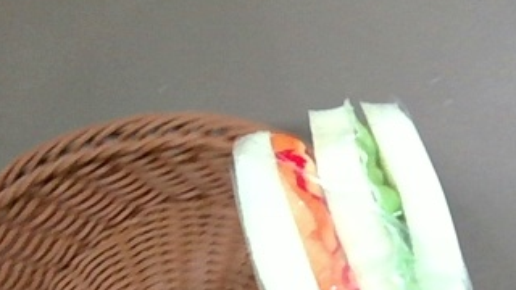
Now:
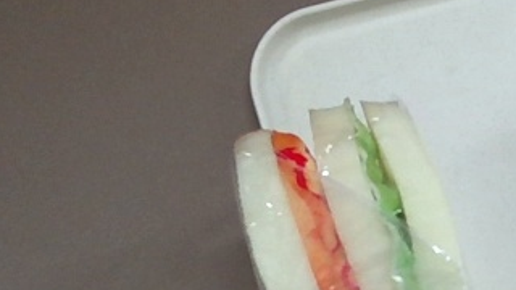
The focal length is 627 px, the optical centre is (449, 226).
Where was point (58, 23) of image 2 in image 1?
out of view
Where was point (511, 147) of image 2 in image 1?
out of view
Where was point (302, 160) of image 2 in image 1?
moved
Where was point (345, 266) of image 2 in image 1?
moved
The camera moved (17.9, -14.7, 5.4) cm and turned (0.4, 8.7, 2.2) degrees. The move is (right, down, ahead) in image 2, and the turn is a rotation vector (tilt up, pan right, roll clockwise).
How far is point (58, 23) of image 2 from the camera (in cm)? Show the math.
In image 1: out of view, so can't triangulate
Depth by eye: about 28.7 cm
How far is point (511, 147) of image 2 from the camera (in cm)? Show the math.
In image 1: out of view, so can't triangulate
Depth by eye: about 30.4 cm
